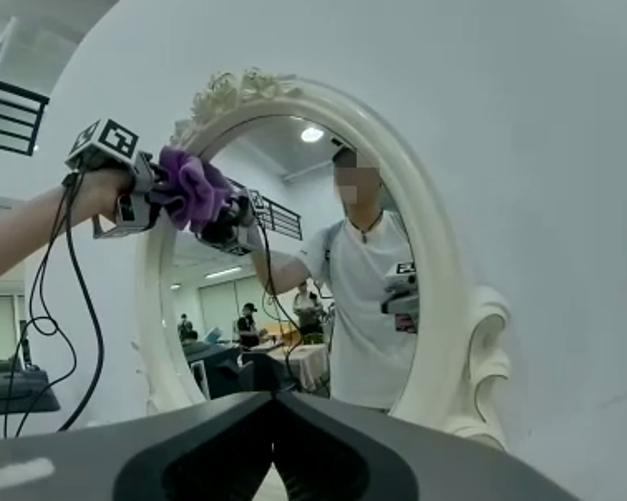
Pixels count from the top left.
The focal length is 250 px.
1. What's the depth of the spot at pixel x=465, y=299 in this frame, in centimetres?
Depth: 23.2 centimetres.
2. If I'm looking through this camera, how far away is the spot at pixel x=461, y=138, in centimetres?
It's 26.8 centimetres away.
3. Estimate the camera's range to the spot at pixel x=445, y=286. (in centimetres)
23.9 centimetres.
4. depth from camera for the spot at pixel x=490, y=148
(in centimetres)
The spot at pixel x=490, y=148 sits about 25.8 centimetres away.
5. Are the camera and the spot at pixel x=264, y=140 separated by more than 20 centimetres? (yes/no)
yes
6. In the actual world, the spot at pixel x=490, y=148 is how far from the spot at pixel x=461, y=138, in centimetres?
It's about 3.4 centimetres.
